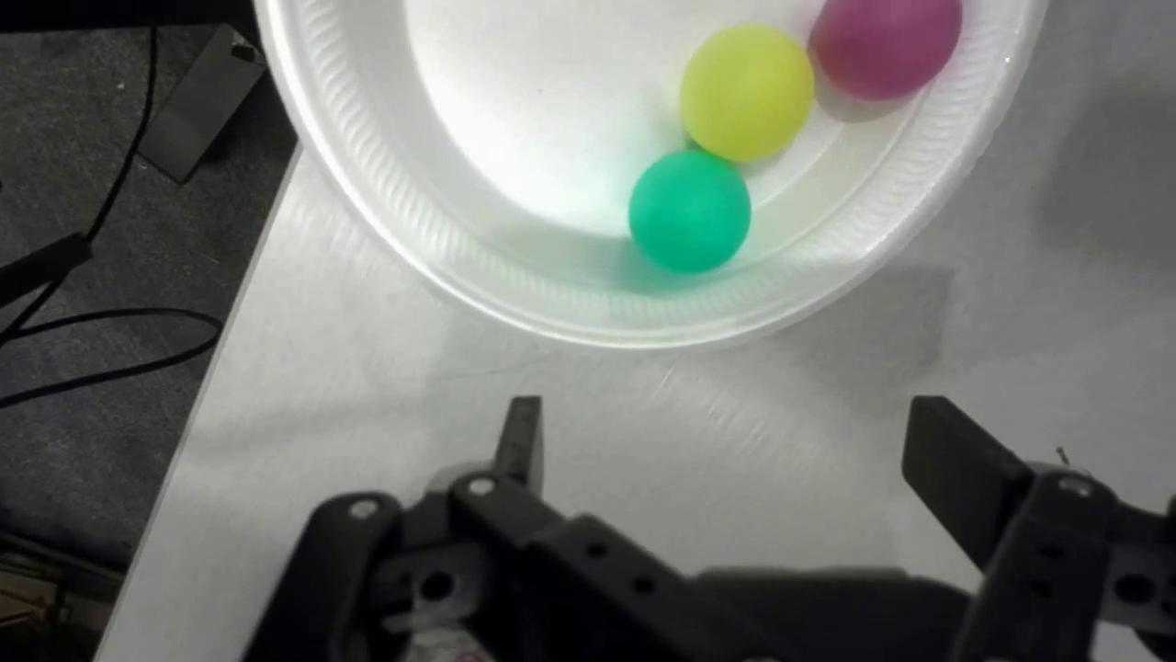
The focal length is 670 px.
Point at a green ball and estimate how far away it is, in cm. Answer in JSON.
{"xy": [692, 200], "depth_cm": 20.4}
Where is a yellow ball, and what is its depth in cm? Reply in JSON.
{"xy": [745, 99], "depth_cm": 19.3}
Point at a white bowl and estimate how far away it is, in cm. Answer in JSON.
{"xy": [483, 111], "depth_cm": 22.4}
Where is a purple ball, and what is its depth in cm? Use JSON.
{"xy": [884, 39], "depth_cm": 19.3}
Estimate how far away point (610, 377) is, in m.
0.274
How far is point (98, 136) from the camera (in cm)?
98.5
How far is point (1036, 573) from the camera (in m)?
0.087
